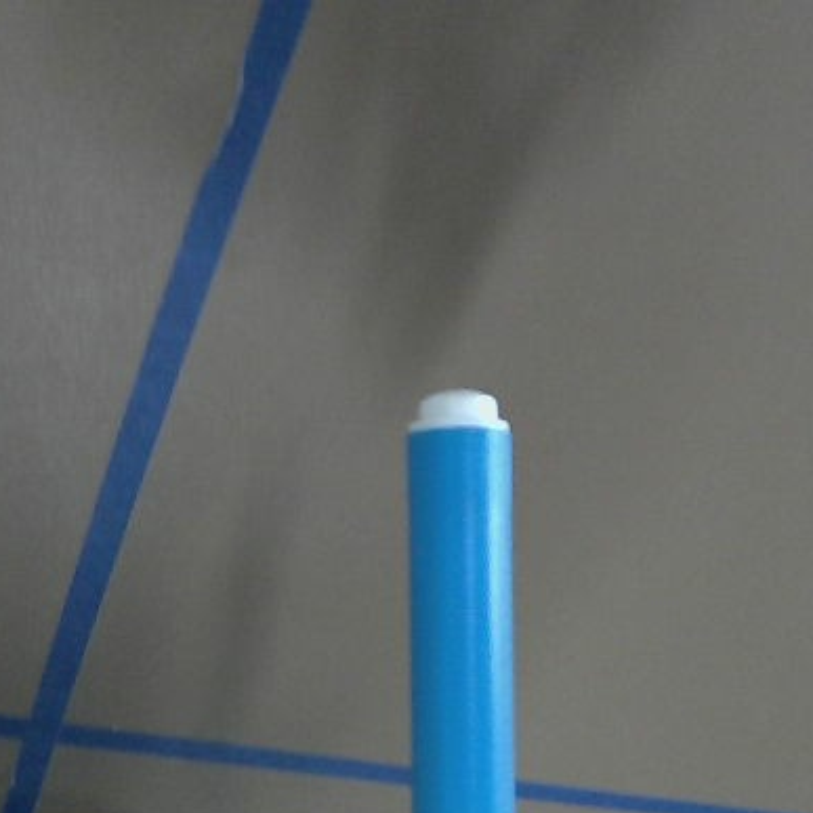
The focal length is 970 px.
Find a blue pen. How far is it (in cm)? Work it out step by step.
Pixel: (459, 446)
Edges: (413, 700), (511, 699)
Size in pixels = sqrt((511 - 413)^2 + (700 - 699)^2) = 98 px
Physical size ≈ 1.3 cm
Depth = focal length * physical size / size in pixels = 970 * 1.3 / 98 = 12.9 cm
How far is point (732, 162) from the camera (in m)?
0.25
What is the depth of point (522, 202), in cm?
24.6
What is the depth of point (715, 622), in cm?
34.9
